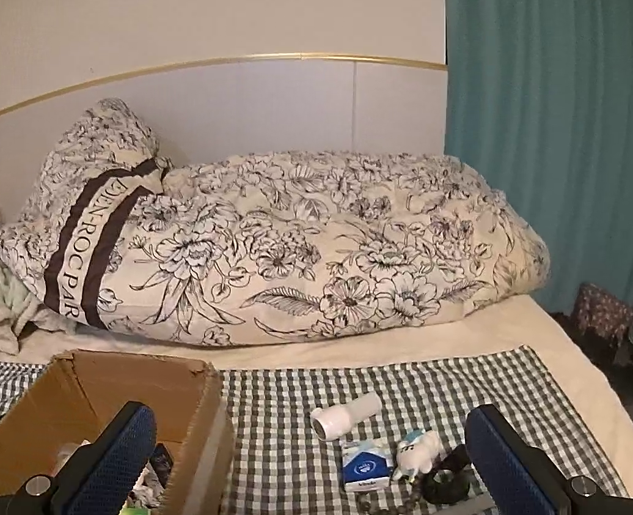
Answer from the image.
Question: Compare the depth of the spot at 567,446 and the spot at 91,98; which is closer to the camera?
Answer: The spot at 567,446 is closer.

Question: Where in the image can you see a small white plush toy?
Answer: 419,452

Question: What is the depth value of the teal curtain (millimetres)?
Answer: Looks like 1255 mm.

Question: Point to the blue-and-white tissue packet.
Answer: 365,467

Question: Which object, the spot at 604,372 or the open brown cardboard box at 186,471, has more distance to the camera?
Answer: the spot at 604,372

